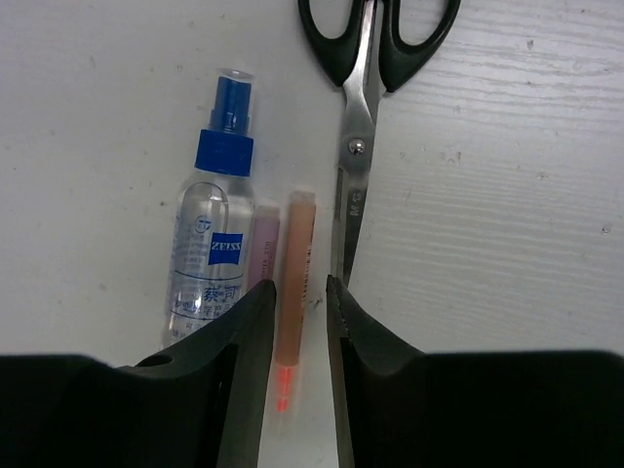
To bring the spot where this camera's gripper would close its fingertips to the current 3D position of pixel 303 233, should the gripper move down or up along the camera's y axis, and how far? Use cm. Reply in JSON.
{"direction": "up", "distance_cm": 2.1}

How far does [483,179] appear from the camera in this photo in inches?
6.42

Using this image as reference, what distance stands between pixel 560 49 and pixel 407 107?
62mm

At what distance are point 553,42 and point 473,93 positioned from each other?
0.114 feet

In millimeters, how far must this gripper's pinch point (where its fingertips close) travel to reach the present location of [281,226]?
39

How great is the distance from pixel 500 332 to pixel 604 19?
132mm

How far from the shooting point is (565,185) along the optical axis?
0.522 ft

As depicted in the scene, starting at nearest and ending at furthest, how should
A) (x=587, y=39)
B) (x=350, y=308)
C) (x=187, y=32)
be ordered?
(x=350, y=308) → (x=587, y=39) → (x=187, y=32)

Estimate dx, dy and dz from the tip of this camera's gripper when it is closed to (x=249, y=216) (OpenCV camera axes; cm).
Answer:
(-2.3, -2.8, 1.6)

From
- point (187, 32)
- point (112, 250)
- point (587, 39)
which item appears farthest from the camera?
point (112, 250)

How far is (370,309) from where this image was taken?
0.589 ft

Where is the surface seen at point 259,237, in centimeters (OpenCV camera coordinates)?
(-2.5, 0.0, 17.6)

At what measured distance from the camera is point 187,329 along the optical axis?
16.0 cm

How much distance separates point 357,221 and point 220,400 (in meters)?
0.12

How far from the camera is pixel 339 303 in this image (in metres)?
0.11

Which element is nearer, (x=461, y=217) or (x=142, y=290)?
(x=461, y=217)

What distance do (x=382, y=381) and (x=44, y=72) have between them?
0.22 meters

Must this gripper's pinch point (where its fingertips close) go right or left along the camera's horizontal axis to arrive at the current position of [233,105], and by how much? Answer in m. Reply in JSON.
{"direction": "left", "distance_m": 0.027}

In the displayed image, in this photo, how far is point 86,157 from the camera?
0.19 meters

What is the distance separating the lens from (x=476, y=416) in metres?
0.03

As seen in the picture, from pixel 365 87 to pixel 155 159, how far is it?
0.335ft

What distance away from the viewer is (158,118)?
0.18 metres

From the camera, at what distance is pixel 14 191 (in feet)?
0.64

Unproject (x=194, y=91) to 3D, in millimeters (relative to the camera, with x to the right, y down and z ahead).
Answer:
(-54, -66, 174)

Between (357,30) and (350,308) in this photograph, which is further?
(357,30)

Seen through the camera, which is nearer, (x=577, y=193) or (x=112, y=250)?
(x=577, y=193)

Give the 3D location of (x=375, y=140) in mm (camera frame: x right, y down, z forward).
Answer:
(27, -41, 167)
